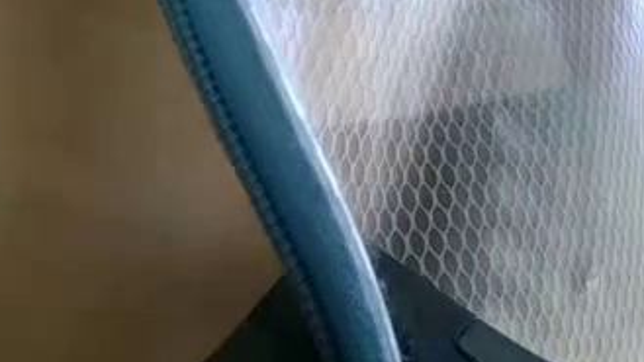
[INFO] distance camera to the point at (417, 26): 146mm
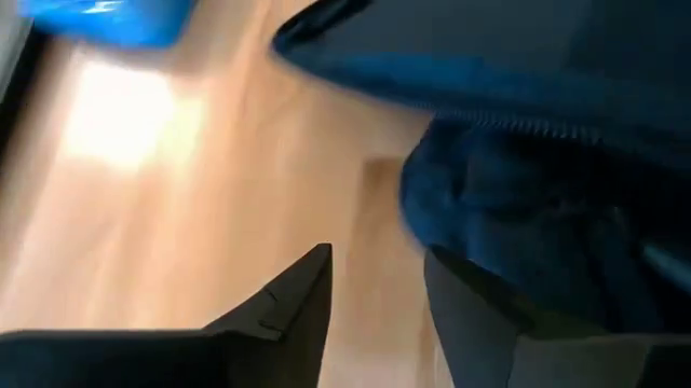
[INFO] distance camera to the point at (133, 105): 271mm
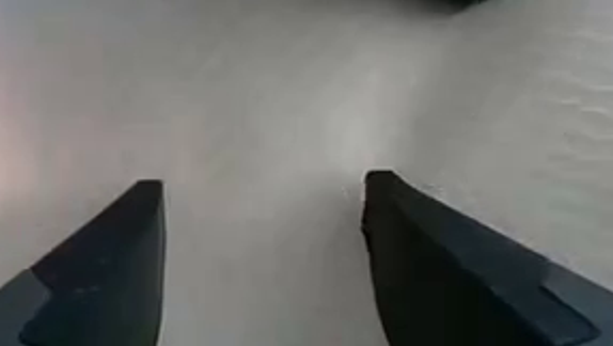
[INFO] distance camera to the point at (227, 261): 118mm
